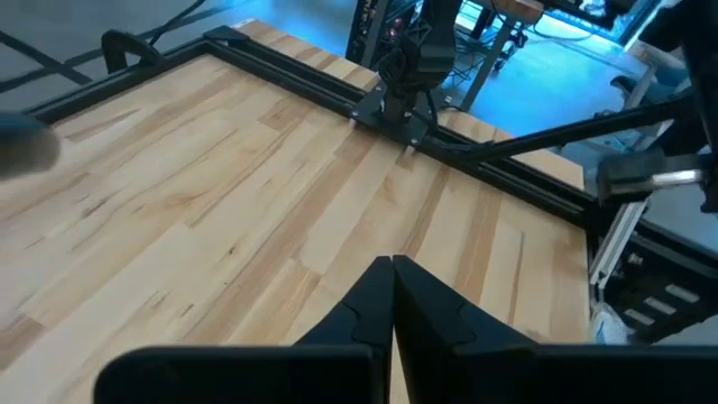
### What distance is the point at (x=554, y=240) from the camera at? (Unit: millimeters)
542

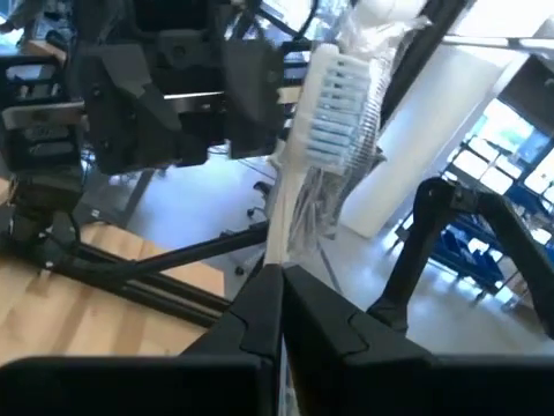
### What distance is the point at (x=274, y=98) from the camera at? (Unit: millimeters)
191

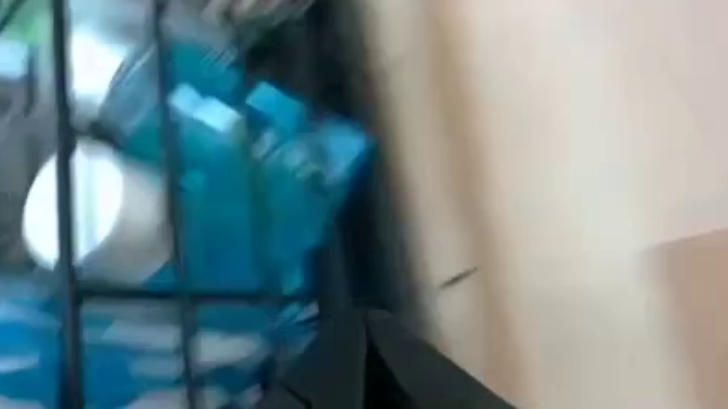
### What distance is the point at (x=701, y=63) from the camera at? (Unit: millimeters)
132

